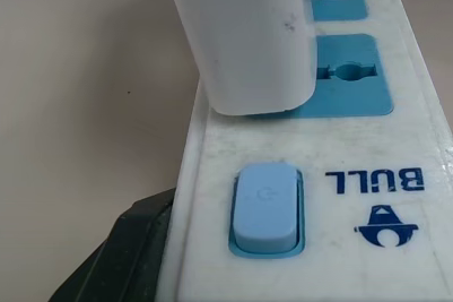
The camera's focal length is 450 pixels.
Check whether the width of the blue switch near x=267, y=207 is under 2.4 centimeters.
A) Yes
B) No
A
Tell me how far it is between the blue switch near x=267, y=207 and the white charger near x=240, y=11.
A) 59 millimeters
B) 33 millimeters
B
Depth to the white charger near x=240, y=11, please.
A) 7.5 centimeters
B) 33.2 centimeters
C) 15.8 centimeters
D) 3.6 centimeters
A
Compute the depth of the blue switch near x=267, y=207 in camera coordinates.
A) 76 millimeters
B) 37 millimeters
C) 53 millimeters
A
